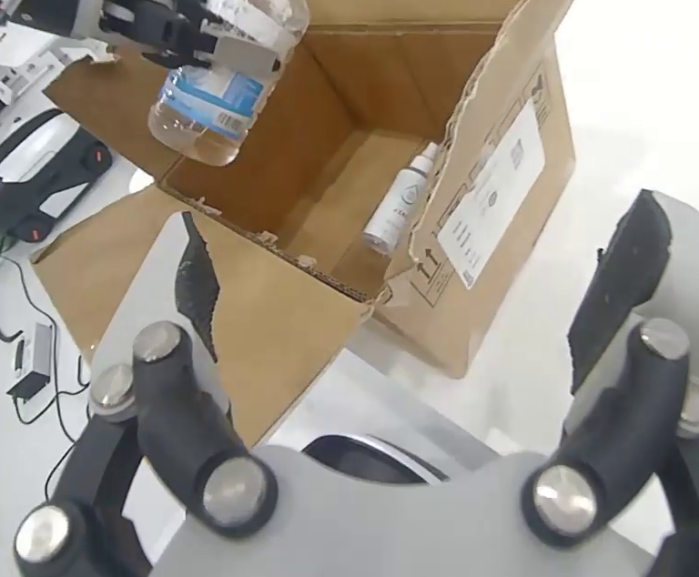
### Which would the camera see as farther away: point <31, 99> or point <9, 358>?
point <31, 99>

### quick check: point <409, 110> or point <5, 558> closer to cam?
point <409, 110>

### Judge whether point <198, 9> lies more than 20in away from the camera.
no

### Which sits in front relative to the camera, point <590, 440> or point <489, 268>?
point <590, 440>

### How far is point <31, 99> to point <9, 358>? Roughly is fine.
98in

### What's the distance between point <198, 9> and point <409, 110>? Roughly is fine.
11in

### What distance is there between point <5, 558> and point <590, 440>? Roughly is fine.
75in

